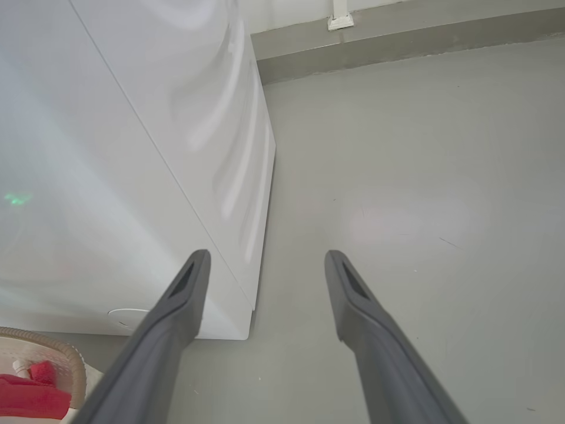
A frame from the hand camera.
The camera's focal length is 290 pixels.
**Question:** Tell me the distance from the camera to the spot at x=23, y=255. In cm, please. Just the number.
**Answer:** 22.8

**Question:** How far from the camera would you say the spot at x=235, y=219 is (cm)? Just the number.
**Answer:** 35.5

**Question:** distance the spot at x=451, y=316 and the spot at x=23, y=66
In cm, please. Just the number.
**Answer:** 46.8

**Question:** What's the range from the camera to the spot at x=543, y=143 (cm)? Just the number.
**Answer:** 56.0

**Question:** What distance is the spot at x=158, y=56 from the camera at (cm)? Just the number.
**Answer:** 21.2

